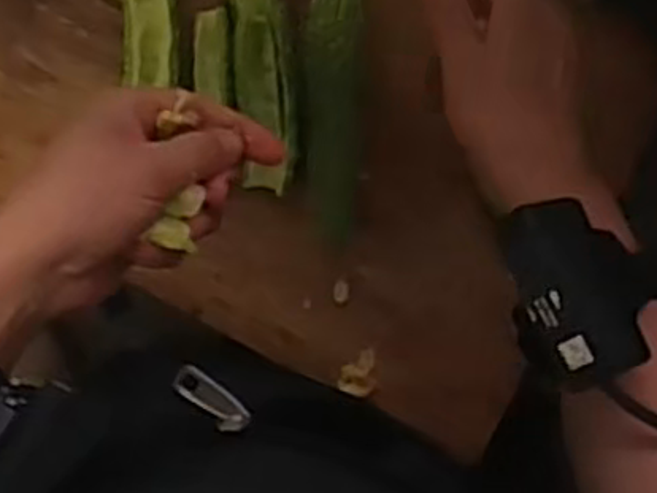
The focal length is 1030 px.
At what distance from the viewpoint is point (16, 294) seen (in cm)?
37.9

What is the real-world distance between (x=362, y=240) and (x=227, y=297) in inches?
3.32

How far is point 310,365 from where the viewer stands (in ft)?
1.92

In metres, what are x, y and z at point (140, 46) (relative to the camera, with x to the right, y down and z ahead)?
(-0.102, -0.108, 0.551)

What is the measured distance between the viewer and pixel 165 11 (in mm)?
553

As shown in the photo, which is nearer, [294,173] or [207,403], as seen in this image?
[207,403]

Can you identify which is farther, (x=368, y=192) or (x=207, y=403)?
(x=368, y=192)

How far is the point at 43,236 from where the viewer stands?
38.1 cm

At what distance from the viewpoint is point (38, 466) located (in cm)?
38.5

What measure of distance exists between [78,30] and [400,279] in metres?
0.23

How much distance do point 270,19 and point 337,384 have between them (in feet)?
0.68

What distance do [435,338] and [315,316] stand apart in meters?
0.07

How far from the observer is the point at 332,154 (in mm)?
569

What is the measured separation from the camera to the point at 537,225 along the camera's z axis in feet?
1.29

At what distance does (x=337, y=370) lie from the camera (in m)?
0.59

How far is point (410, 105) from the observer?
0.60 m

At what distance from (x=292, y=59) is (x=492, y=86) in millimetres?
140

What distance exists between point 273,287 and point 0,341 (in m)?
0.22

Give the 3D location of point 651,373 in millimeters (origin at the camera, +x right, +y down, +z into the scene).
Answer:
(120, 48, 394)

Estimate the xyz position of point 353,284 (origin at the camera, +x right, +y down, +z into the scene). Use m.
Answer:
(0.014, 0.022, 0.590)

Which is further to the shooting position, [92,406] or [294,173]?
[294,173]
